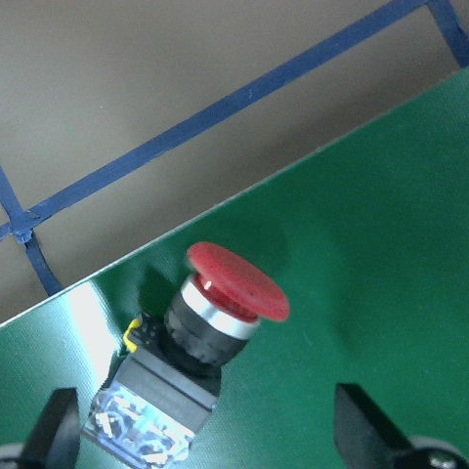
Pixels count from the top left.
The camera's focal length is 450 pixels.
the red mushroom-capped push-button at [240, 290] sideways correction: 0.4 in right
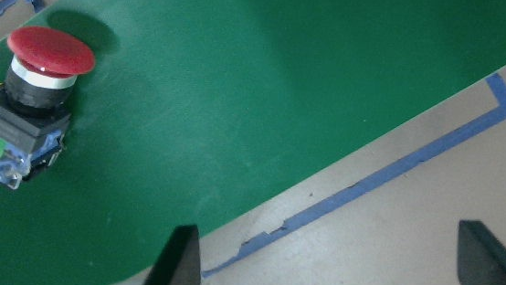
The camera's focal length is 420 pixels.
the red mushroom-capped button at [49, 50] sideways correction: 5.4 in left
